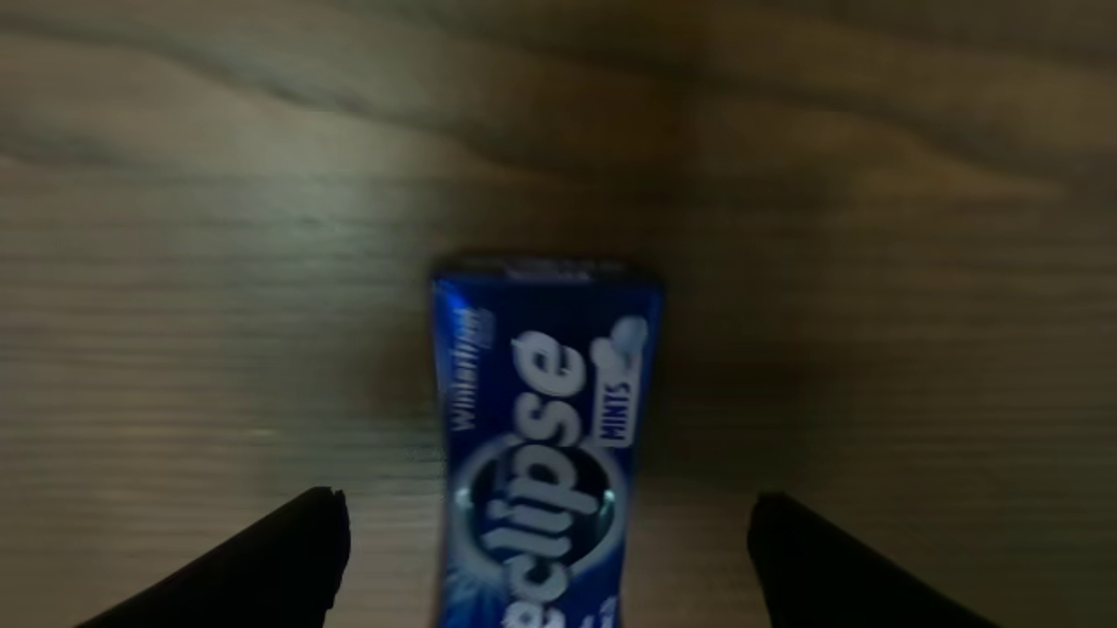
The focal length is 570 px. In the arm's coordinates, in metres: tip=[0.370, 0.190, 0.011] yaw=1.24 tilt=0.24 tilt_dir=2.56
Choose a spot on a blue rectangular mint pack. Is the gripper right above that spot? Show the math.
Blue rectangular mint pack: pixel (545, 321)
Spot straight below the gripper: (556, 490)
Error right in the picture ≈ -0.003 m
Error up in the picture ≈ 0.031 m
Picture right, in the arm's axes = (cos(yaw), sin(yaw)) = (cos(1.24), sin(1.24)) = (0.325, 0.946)
Picture up, in the arm's axes = (-sin(yaw), cos(yaw)) = (-0.946, 0.325)
Move = error right * picture right + error up * picture up = -0.003 * (0.325, 0.946) + 0.031 * (-0.946, 0.325) = (-0.030, 0.007) m
Target = tip + move = (0.370, 0.190) + (-0.030, 0.007) = (0.340, 0.197) m
Distance to move = sqrt((-0.030)^2 + 0.007^2) = 0.031 m
Lined up (within 0.02 m)? 0.031 >= 0.02, so no
